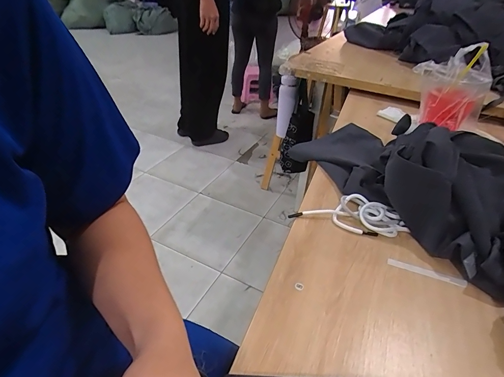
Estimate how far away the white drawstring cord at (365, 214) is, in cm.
50.2
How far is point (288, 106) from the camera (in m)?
1.264
